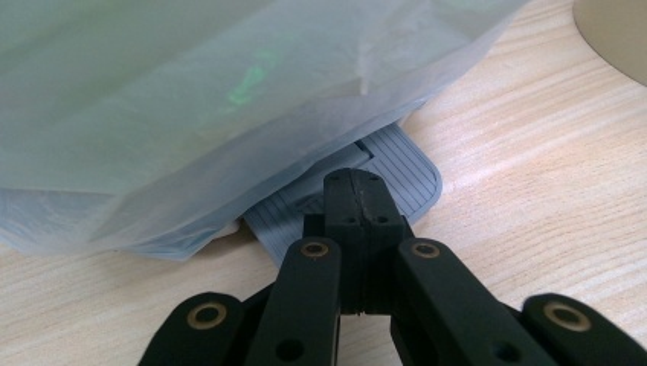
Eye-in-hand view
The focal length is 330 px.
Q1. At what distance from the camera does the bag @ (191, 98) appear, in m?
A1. ~0.04 m.

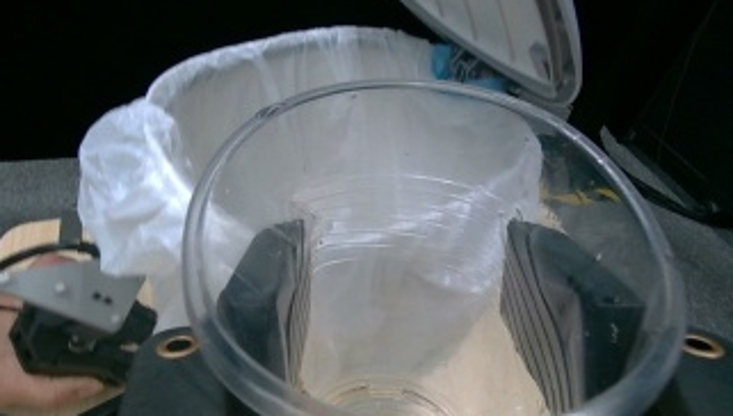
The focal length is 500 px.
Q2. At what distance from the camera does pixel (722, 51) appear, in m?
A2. ~1.38 m.

